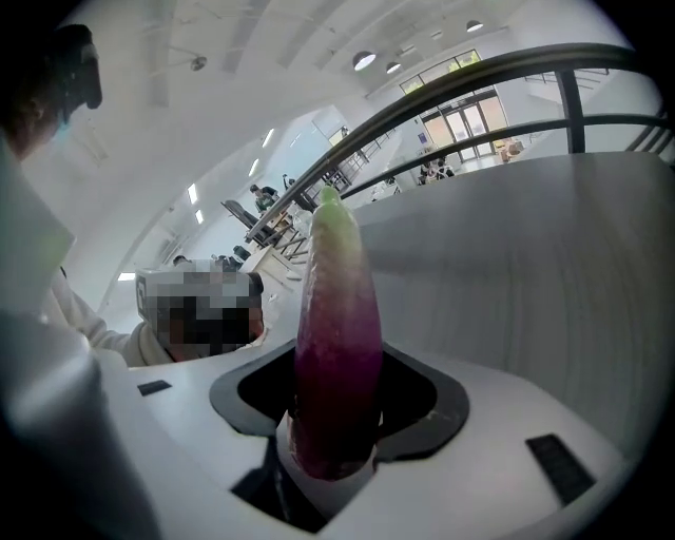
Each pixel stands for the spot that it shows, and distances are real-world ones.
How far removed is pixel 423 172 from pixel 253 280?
7.061 meters

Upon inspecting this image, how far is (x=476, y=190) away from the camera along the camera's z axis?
0.295 metres

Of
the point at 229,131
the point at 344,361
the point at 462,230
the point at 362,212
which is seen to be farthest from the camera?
the point at 229,131

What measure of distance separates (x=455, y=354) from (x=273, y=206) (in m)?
1.417

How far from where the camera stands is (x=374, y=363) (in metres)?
0.075

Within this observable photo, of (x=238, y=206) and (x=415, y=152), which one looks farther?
(x=415, y=152)

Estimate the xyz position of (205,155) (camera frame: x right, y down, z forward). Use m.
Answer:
(-1.976, -1.607, 1.665)

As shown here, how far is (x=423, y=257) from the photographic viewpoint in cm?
29.8

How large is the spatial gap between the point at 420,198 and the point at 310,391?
515mm

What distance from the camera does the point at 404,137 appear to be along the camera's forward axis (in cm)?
484.3

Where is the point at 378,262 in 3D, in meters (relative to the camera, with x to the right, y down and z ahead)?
(0.098, -0.004, 0.380)

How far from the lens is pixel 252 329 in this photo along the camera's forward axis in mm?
171

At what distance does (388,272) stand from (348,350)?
28.6cm

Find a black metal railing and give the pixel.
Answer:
[576,110]

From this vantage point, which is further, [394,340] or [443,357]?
[394,340]

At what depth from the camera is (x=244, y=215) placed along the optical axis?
2341mm

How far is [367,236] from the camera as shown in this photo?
1.588 feet

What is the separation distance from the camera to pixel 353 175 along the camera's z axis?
429.6 centimetres
